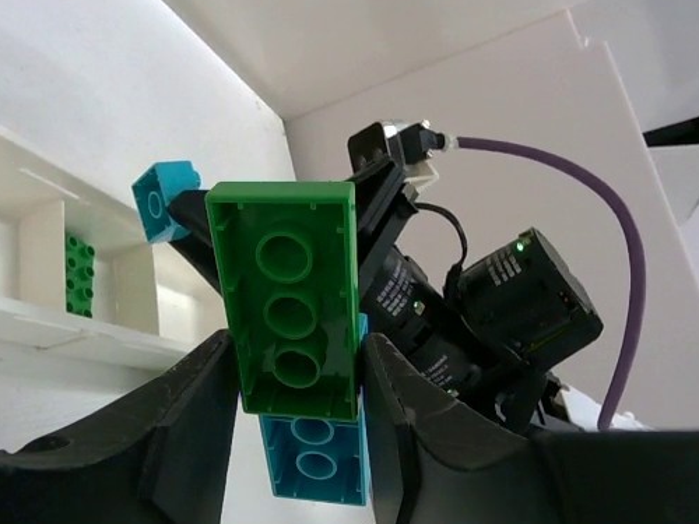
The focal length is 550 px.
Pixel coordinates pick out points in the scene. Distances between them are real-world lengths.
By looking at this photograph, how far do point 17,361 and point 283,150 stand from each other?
680 mm

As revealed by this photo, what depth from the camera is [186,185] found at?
25.8 cm

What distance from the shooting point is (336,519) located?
68.0 cm

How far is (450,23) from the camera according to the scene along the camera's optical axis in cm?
87.8

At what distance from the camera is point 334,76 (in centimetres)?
93.8

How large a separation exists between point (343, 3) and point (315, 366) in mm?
743

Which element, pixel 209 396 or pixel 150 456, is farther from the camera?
pixel 209 396

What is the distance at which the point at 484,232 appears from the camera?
0.896 meters

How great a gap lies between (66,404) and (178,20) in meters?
0.525

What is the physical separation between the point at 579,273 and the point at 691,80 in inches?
29.02

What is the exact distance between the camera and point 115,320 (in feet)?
1.283

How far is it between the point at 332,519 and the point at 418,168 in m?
0.503

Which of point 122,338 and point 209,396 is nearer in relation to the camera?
point 209,396

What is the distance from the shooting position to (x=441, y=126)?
0.951 meters

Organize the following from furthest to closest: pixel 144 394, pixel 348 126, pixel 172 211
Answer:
1. pixel 348 126
2. pixel 172 211
3. pixel 144 394

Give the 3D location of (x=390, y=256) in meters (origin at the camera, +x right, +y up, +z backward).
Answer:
(0.023, 0.003, -0.309)

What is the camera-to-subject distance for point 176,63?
63.7cm

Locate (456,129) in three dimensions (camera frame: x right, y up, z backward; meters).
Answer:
(0.181, 0.224, -0.942)

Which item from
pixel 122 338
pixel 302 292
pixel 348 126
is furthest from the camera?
pixel 348 126

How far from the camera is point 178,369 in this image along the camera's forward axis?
0.110 meters

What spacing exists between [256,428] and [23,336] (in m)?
0.305

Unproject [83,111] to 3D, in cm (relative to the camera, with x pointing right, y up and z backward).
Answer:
(-21.6, 12.2, -43.8)

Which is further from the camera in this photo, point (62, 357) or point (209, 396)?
point (62, 357)
